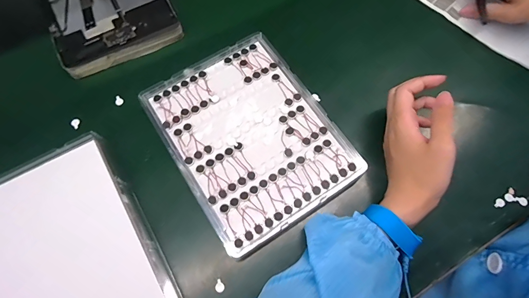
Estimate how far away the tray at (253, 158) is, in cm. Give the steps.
Edge pixels: (201, 60), (295, 224)
Actual size ≈ 21.4 cm
Size in the image = √((295 - 201)² + (224 - 60)²) = 189 px
Focal length ≈ 320 px
Depth = focal length · actual size / size in the image = 320 · 21.4 / 189 = 36.2 cm
